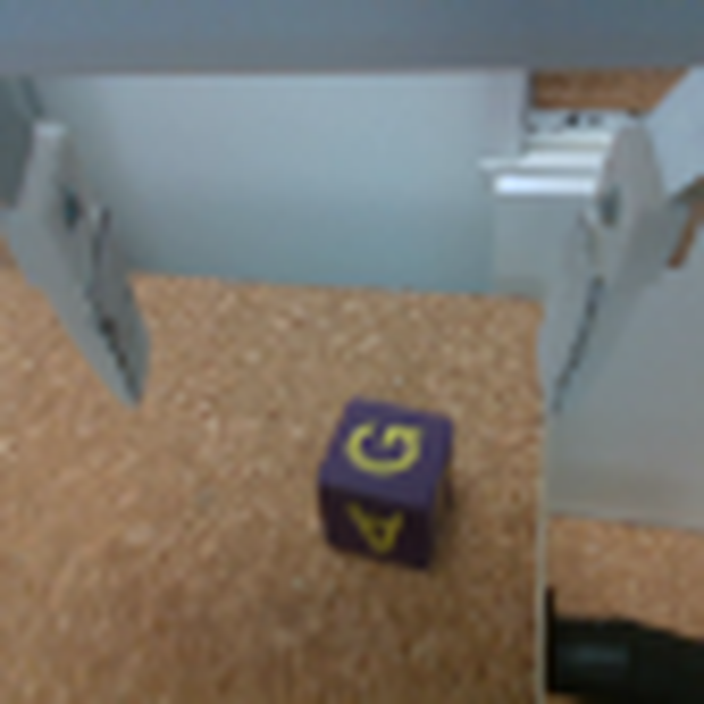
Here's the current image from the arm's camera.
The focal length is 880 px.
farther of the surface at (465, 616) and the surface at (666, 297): surface at (666, 297)
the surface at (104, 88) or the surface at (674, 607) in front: surface at (674, 607)
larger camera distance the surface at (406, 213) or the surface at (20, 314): surface at (406, 213)
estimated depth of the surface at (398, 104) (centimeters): 59.0
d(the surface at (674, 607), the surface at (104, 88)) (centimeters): 51.1
